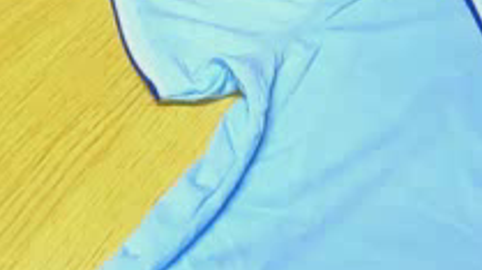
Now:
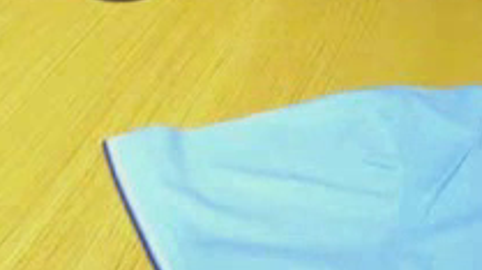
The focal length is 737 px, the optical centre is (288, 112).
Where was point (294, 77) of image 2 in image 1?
out of view
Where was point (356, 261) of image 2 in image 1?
[262, 38]
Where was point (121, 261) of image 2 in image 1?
[95, 25]
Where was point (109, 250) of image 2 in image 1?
[89, 18]
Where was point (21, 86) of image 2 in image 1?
out of view
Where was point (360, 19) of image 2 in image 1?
out of view
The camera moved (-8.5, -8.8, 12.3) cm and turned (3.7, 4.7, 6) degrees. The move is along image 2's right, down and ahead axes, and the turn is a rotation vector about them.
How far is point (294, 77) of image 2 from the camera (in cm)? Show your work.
Same point in image 1: out of view, so can't triangulate
Depth by eye ≈ 40.6 cm
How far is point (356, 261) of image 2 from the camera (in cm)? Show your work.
Same point in image 1: (262, 38)
Lens distortion: too large to triangulate
Depth by eye ≈ 31.0 cm
